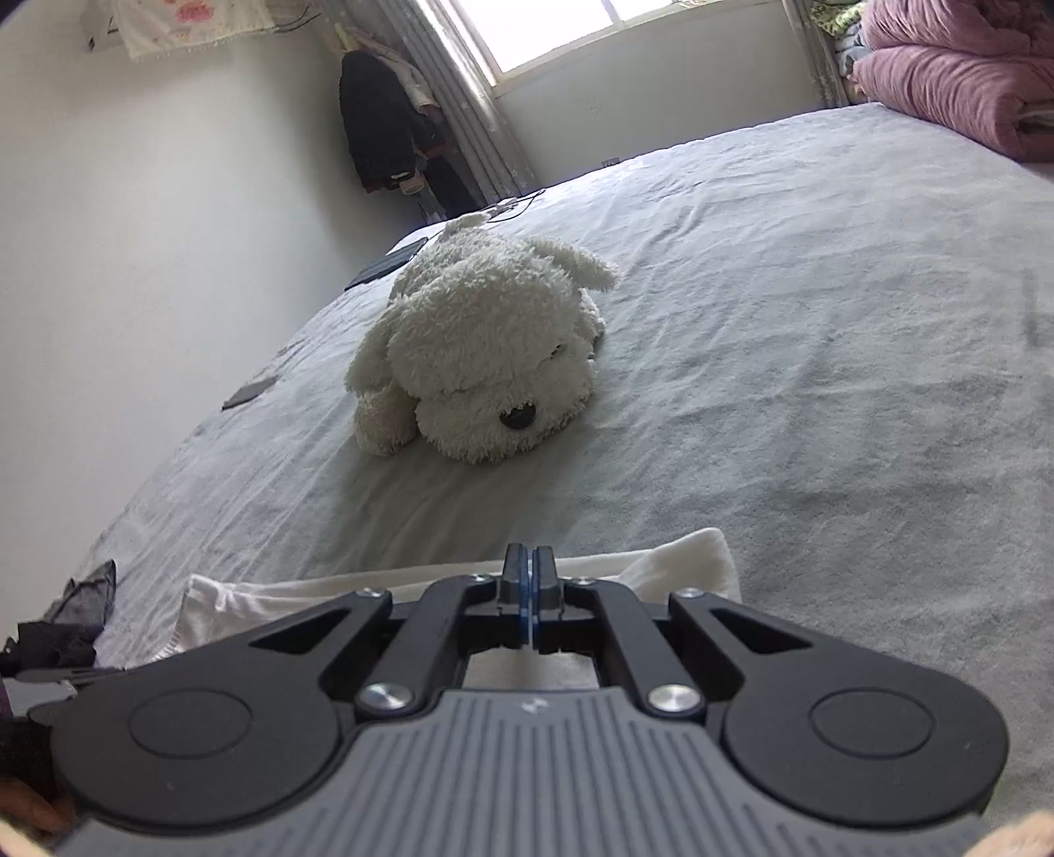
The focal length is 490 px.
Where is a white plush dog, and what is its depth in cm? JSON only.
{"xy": [477, 355], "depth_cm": 26.5}
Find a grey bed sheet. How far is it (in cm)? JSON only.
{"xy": [825, 361], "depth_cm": 22.8}
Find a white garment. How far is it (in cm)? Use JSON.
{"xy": [214, 611], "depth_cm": 27.2}
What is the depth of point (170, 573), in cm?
40.5
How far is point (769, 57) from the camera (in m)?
1.377
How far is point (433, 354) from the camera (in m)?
0.269
